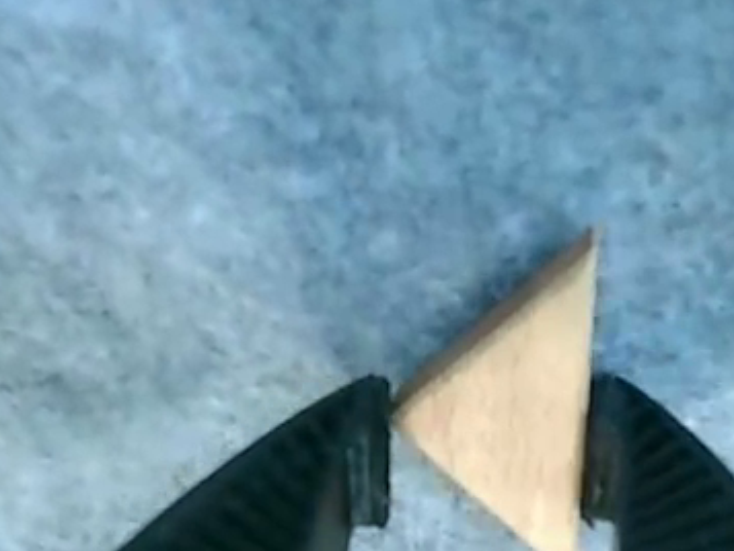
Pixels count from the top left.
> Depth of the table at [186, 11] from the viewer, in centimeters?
10.3
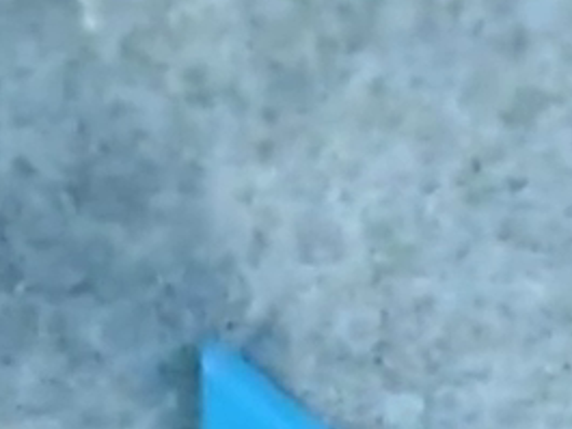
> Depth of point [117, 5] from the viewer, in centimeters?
10.3
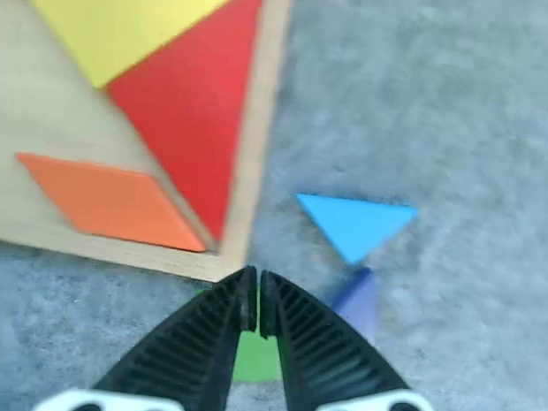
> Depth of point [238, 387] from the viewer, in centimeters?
16.4
